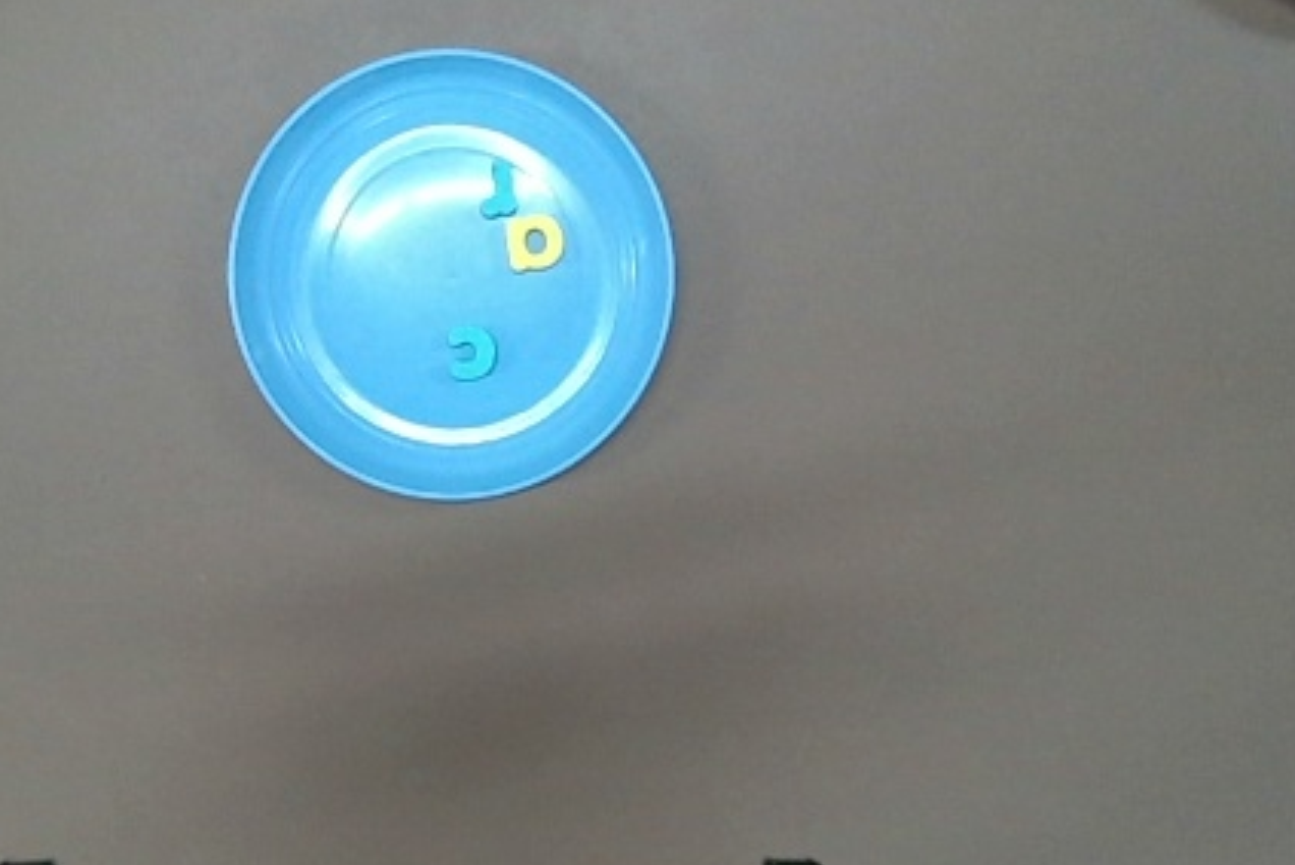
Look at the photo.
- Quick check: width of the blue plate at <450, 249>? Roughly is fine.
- about 20 cm
